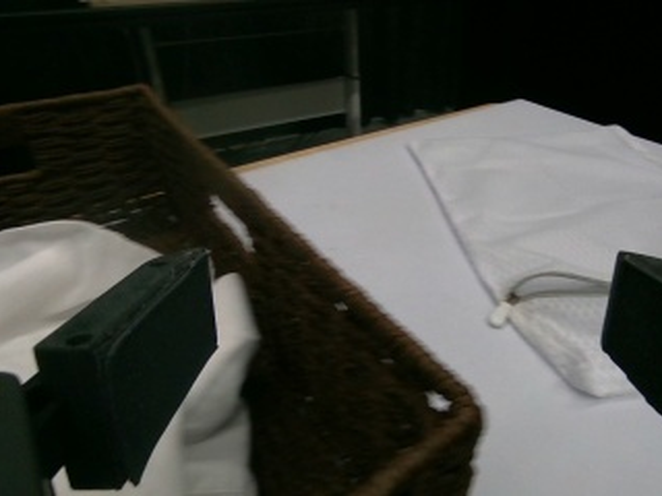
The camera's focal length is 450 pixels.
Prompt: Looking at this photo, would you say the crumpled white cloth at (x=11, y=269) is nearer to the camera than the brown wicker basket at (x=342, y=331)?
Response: no

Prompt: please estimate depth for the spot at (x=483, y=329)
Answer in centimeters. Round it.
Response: 30

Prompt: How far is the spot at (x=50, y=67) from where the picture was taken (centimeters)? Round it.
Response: 145

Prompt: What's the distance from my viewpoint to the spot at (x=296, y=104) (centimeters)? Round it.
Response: 182

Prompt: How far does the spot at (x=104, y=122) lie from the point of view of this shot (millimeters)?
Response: 374

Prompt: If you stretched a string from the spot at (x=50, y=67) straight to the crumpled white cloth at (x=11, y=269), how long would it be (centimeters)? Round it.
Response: 153

